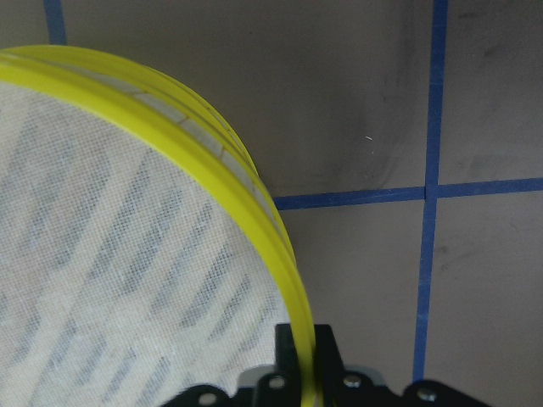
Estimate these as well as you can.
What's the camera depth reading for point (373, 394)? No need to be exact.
4 inches
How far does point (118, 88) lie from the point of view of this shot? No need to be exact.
4 inches
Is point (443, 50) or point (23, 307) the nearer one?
point (23, 307)
